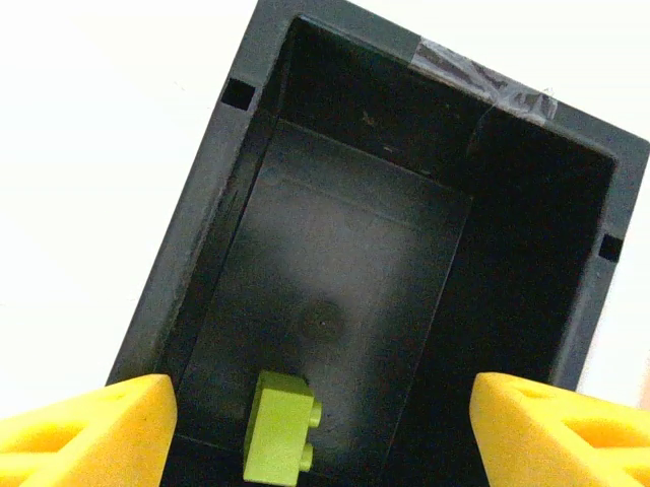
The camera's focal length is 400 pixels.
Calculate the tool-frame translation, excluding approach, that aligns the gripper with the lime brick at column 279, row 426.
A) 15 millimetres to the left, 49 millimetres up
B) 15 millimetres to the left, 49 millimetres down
B

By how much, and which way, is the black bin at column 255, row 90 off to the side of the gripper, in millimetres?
16 millimetres to the left.

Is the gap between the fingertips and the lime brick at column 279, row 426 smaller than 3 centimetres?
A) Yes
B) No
B

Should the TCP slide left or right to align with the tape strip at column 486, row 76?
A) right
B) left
A

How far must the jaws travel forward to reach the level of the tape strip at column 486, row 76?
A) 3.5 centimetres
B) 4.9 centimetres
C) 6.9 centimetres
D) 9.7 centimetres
B

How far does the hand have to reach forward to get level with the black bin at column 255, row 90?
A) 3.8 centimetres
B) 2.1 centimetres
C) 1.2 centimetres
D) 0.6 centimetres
A

